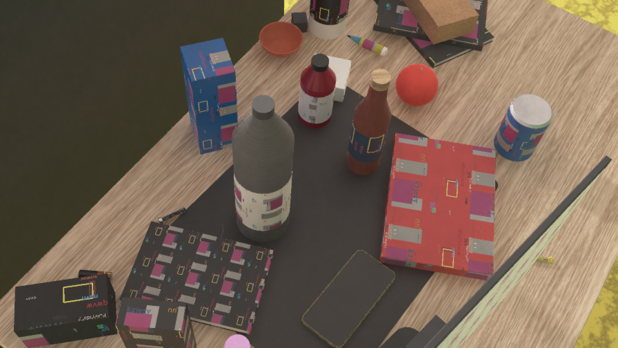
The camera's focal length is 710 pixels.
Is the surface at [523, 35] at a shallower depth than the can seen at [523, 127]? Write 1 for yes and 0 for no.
0
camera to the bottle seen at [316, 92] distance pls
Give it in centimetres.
121.3 cm
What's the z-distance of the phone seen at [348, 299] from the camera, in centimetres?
111.5 cm
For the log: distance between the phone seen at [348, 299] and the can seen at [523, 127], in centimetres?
41.6 cm
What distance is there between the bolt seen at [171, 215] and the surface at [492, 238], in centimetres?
53.1 cm
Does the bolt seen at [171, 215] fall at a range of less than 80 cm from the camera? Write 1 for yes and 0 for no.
0
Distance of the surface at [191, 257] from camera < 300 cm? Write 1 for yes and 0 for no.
1
